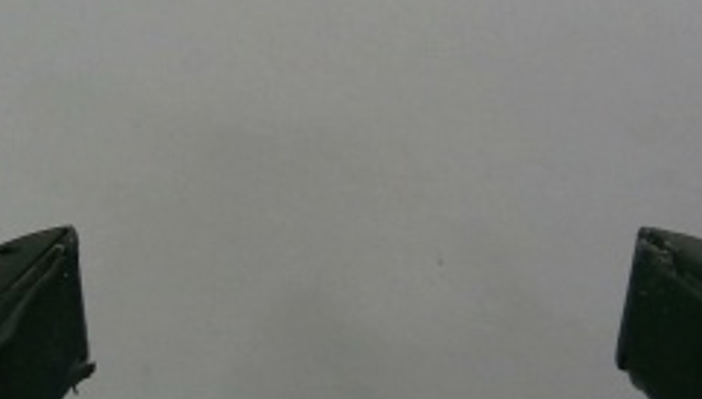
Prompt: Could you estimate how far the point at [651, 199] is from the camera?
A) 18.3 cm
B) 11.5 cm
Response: A

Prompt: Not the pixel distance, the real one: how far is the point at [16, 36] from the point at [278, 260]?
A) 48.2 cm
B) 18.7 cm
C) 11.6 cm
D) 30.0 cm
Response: C

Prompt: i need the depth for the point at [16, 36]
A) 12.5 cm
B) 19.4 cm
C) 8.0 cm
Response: B

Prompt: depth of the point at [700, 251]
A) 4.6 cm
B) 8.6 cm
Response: B

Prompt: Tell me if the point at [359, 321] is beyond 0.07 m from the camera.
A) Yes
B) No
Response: A

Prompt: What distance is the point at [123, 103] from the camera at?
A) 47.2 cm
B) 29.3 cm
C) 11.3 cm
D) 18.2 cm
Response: D

